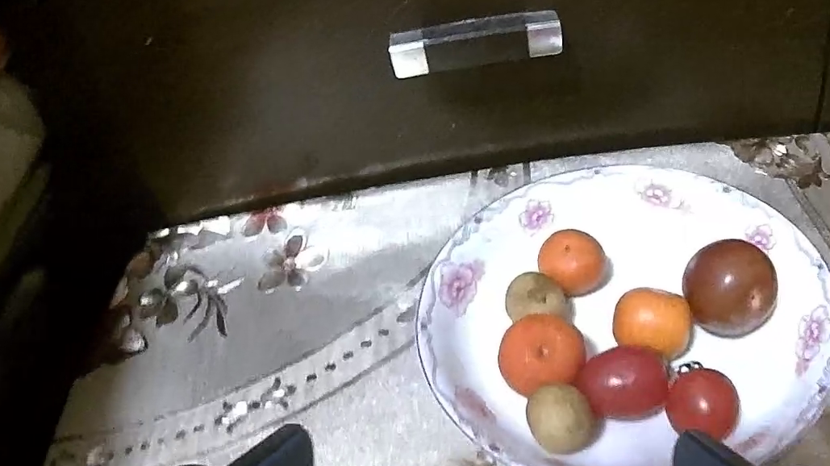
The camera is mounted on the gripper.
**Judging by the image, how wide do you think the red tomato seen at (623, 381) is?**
Approx. 1.4in.

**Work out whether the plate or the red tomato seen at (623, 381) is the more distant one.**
The plate.

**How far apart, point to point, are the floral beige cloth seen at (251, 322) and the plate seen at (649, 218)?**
Approx. 8.5in.

